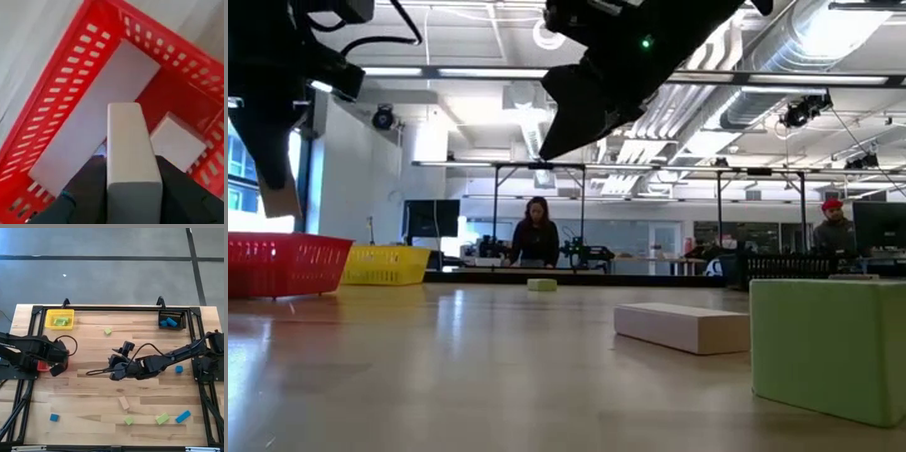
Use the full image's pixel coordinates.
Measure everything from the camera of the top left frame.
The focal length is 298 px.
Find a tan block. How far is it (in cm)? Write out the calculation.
Position in the image: (131, 172)
Endpoints: (106, 183), (161, 183)
Size in pixels = 161 − 106 = 55 px
Actual size ≈ 1.5 cm
Distance = focal length × actual size ÷ size in pixels = 298 × 1.5 ÷ 55 = 8.1 cm
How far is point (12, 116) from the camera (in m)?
0.239
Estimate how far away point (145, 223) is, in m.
0.081
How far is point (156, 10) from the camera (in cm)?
19.9
